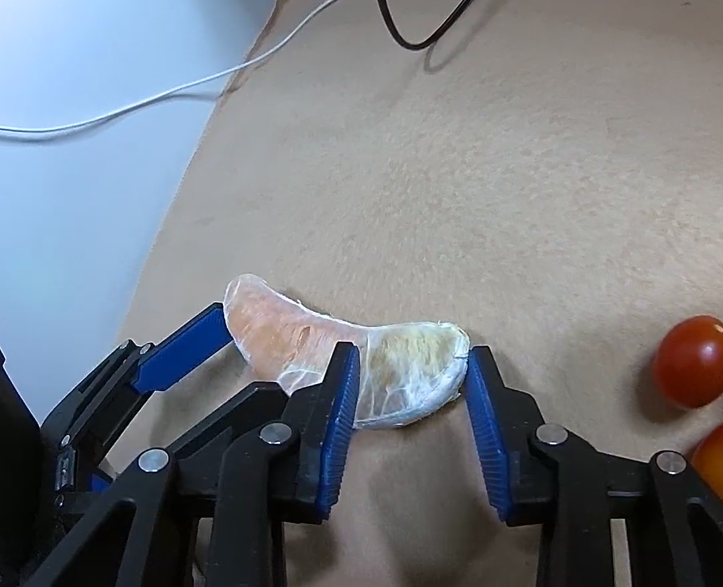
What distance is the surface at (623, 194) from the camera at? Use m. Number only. 0.110
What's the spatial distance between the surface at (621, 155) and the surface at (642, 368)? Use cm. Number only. 7.1
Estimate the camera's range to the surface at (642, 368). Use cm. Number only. 9.7
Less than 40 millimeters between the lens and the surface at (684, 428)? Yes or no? No
